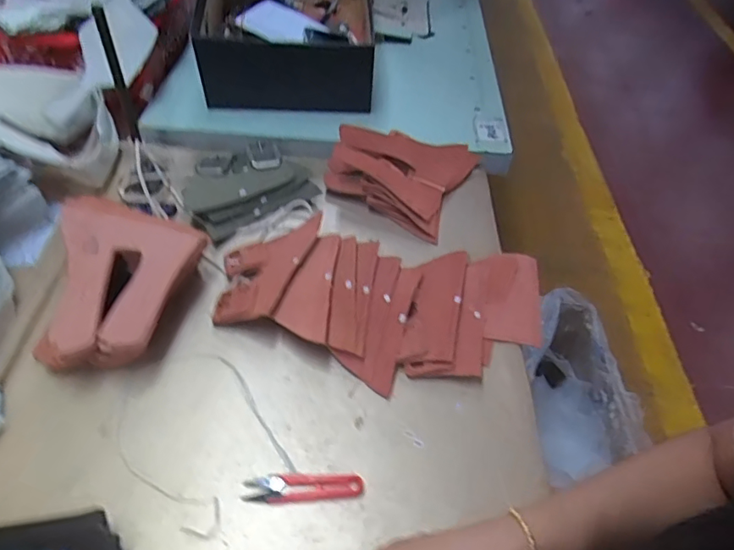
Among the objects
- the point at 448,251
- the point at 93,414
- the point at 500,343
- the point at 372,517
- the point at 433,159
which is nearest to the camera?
the point at 372,517

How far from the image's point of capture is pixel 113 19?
735 mm

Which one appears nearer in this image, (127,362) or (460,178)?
(127,362)

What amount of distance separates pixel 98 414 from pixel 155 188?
32.4 cm

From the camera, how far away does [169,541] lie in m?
0.431

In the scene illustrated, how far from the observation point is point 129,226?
579 millimetres

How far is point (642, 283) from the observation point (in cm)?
161.6

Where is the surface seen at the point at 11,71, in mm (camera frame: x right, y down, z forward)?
(-449, -256, 700)

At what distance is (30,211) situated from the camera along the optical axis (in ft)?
2.089

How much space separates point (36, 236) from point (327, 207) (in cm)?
34.5

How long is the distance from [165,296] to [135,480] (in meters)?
0.178

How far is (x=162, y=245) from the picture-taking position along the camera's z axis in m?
0.570

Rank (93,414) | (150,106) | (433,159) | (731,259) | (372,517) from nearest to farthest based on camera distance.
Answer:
1. (372,517)
2. (93,414)
3. (433,159)
4. (150,106)
5. (731,259)

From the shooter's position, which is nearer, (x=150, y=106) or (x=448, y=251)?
(x=448, y=251)

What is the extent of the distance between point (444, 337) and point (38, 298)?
43.1 cm

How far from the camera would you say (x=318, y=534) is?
439 mm

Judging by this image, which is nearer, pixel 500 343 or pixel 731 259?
pixel 500 343

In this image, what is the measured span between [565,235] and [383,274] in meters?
1.282

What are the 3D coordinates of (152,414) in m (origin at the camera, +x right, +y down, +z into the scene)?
(-0.202, 0.132, 0.502)

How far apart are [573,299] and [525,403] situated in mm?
405

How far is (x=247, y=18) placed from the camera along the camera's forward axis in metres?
0.852

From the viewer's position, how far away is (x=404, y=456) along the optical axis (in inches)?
19.19

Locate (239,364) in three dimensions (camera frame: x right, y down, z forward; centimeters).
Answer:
(-13.1, 9.2, 54.4)
